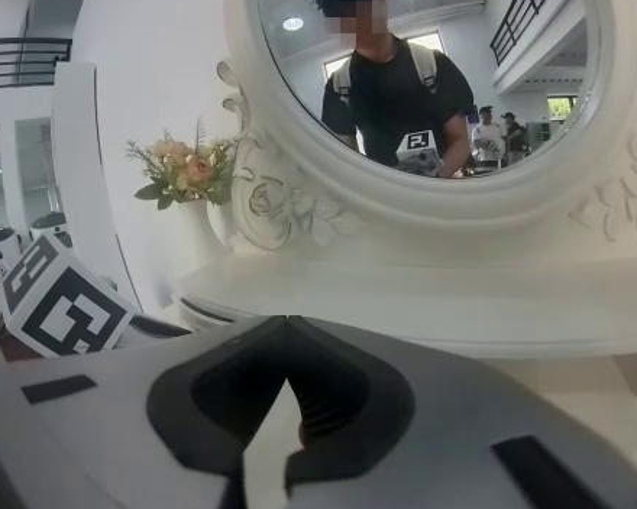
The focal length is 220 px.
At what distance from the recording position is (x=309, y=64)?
0.209 meters

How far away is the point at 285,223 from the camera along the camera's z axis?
0.985ft

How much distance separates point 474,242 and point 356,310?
0.139 meters

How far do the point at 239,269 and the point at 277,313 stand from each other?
0.460 feet

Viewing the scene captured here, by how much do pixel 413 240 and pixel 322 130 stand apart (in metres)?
0.163

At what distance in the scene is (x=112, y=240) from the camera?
3.040 ft

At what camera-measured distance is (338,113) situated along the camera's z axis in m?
0.222

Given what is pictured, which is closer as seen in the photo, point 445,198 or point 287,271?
point 445,198

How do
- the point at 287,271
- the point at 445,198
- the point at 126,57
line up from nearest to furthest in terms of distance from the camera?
the point at 445,198 → the point at 287,271 → the point at 126,57

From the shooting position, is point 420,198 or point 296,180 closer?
point 420,198

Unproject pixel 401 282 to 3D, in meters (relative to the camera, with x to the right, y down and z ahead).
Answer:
(0.089, 0.032, 0.233)

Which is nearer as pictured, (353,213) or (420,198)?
(420,198)

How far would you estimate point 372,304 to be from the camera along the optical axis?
20.6 centimetres

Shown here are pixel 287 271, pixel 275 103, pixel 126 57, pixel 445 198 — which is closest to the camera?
pixel 445 198

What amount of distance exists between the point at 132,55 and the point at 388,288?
89.7 cm

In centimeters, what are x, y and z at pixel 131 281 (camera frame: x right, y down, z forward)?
(-110.9, 21.5, 105.6)

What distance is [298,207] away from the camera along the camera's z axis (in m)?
0.285

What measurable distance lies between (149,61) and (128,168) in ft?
1.511

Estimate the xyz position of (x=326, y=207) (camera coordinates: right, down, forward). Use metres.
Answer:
(0.011, -0.059, 0.270)

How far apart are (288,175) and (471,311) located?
0.815 feet

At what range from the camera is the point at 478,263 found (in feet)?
0.703

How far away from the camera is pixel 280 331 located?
0.333 ft

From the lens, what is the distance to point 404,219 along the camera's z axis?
0.722 feet
